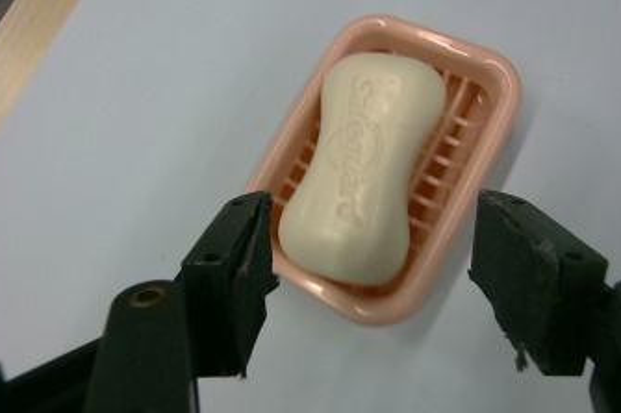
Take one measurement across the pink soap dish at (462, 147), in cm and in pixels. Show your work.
True size ≈ 12.3 cm
Opposite edges: (310, 293), (446, 35)
Size in the image = √((446 - 310)² + (293 - 35)²) = 292 px
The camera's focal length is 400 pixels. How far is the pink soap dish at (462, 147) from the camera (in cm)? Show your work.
Distance from the camera = focal length · true size / size in the image = 400 · 12.3 / 292 = 16.8 cm
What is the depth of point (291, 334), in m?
0.19
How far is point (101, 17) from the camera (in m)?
0.27
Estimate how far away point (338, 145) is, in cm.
15.2
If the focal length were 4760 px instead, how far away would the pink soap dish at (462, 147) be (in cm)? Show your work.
Distance from the camera = focal length · true size / size in the image = 4760 · 12.3 / 292 = 200.5 cm
